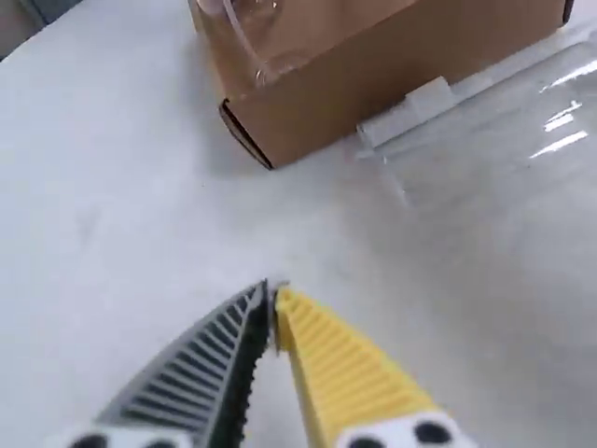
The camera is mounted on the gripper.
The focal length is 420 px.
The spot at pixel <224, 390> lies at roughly 9.1 centimeters from the camera.
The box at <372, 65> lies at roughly 21.2 centimeters from the camera.
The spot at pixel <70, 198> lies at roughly 32.5 centimeters from the camera.
